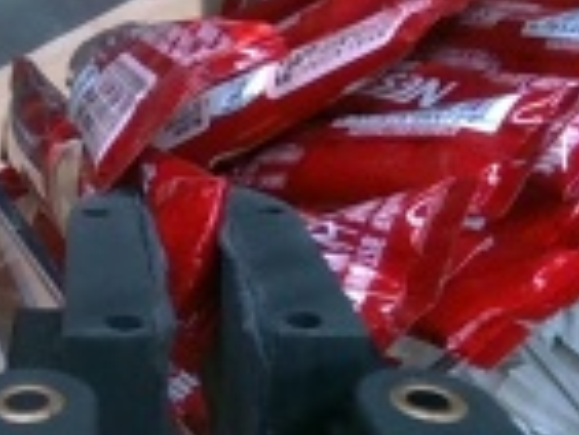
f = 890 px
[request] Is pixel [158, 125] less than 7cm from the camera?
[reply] No.
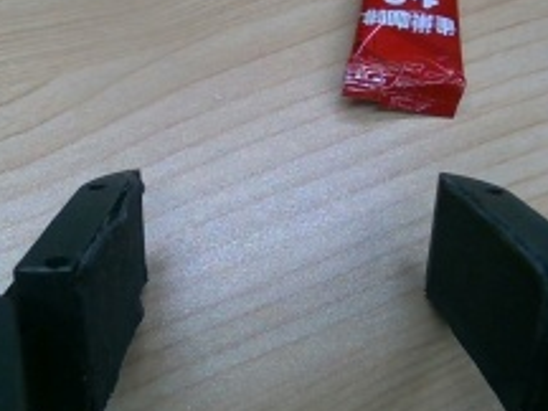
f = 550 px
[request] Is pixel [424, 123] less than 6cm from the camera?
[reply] No.
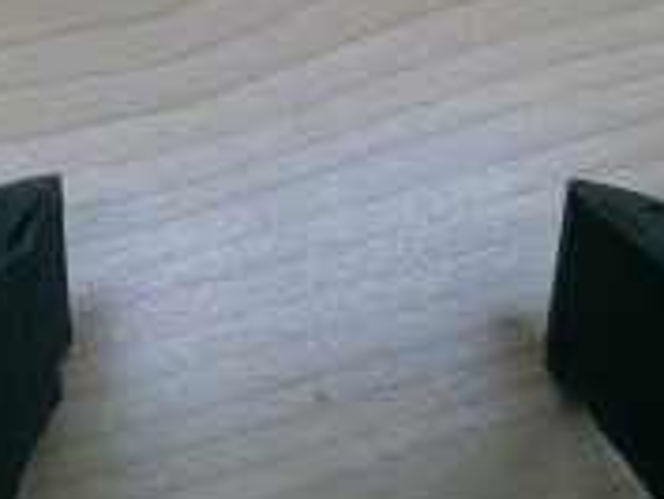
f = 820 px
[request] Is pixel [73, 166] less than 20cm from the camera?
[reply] Yes.
